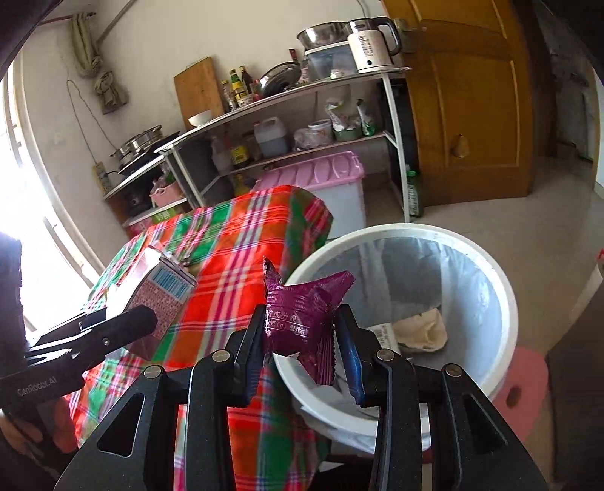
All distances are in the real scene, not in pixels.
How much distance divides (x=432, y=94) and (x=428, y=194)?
1.713ft

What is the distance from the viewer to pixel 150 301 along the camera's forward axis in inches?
4.72

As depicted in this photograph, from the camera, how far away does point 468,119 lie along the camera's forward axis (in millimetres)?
742

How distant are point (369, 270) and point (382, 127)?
1.085 metres

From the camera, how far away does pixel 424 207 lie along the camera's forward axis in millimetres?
1098

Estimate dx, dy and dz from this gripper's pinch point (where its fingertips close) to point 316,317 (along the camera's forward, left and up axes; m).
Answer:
(-0.026, -0.006, 0.007)

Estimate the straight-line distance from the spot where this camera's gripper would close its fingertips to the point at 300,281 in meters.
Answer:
0.131

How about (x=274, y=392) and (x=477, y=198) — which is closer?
(x=274, y=392)

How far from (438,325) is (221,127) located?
133.2cm

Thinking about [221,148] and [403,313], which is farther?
[221,148]

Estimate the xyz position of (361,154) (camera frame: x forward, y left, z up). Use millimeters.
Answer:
(1236, -354, 581)

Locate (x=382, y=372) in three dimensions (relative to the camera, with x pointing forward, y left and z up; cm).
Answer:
(7.1, -2.9, -4.2)

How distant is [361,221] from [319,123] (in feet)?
1.911

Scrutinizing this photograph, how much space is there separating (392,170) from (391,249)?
1.147 metres

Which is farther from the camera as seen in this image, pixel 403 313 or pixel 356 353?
pixel 403 313

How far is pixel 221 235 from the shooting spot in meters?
0.404

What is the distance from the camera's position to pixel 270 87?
0.804 meters

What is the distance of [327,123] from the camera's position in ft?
3.524

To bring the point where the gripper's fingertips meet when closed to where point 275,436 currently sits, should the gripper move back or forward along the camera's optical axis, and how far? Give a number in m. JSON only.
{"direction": "forward", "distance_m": 0.026}

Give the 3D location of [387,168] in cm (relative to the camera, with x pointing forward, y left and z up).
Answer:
(128.3, -53.3, 52.2)

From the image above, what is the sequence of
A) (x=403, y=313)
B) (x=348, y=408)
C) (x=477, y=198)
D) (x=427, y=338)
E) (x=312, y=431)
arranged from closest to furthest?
1. (x=348, y=408)
2. (x=312, y=431)
3. (x=427, y=338)
4. (x=403, y=313)
5. (x=477, y=198)

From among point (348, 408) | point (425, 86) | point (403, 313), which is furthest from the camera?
point (425, 86)

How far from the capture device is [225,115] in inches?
31.31

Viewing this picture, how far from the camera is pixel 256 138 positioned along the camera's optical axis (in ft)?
3.747

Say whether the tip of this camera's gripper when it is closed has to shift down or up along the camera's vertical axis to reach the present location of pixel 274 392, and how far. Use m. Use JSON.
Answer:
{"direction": "down", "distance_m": 0.089}

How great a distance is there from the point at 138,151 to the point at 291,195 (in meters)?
1.195

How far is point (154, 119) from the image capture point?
119.2 cm
